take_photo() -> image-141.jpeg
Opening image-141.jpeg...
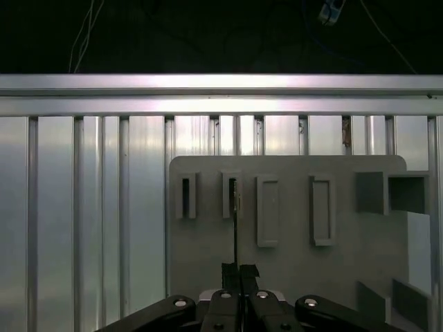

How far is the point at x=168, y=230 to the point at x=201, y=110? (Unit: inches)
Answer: Around 4.3 inches
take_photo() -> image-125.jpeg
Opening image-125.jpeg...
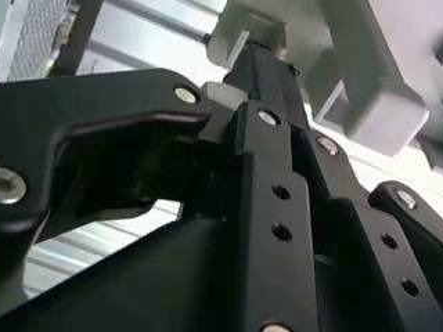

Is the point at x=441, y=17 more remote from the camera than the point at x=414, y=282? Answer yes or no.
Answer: Yes
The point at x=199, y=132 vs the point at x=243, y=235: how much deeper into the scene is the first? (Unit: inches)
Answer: Around 1.3 inches
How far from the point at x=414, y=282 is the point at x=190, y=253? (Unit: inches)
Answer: Around 1.4 inches
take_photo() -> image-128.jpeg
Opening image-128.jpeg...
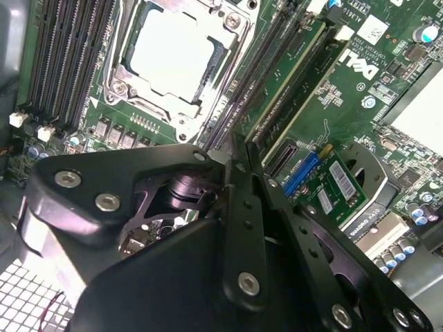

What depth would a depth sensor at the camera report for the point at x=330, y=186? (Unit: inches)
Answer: Around 6.1 inches
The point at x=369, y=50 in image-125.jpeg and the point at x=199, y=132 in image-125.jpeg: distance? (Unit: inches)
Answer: Around 7.1 inches
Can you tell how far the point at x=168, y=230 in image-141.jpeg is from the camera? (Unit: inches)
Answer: Around 9.4 inches
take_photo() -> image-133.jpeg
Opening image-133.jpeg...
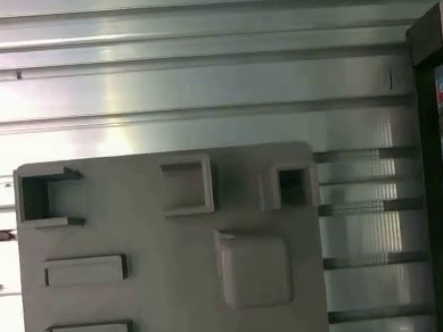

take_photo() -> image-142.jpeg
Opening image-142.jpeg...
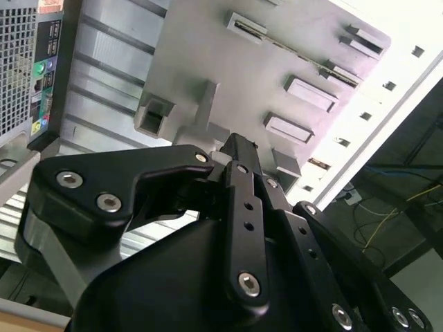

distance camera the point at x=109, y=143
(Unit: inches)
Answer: Around 14.0 inches
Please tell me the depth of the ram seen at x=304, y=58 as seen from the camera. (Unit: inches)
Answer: Around 11.1 inches
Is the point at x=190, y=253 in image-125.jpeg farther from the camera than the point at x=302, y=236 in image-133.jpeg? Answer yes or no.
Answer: No
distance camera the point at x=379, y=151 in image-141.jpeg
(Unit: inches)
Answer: Around 9.7 inches
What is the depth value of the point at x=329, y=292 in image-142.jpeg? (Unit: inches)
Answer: Around 2.8 inches
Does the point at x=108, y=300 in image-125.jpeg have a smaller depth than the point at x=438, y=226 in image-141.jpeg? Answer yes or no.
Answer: Yes
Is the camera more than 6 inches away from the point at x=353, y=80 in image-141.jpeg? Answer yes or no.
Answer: Yes
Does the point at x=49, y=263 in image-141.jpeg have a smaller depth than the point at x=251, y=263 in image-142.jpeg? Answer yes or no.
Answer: No
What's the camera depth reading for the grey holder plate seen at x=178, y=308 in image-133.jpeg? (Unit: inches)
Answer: Around 12.4 inches
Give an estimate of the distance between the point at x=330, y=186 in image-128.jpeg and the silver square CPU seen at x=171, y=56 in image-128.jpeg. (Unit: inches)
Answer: Around 4.7 inches
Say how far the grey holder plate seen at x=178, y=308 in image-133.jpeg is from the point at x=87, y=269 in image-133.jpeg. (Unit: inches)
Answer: Around 2.8 inches
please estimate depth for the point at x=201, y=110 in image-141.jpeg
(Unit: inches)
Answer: Around 9.6 inches
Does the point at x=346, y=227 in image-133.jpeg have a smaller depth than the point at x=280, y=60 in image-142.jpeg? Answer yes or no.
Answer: No
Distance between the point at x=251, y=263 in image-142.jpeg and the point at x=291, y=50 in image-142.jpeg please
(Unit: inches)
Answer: Around 10.1 inches
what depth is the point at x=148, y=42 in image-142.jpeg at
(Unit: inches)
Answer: Around 11.4 inches
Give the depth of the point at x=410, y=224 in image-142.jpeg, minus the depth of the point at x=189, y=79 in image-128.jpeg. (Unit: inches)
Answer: 52.6 inches
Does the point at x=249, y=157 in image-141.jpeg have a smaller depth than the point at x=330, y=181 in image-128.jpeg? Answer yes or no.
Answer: No
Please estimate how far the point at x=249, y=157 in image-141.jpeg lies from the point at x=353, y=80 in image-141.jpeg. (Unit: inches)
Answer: Around 4.7 inches
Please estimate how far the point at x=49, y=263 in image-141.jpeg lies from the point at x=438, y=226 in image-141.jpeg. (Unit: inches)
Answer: Around 13.7 inches
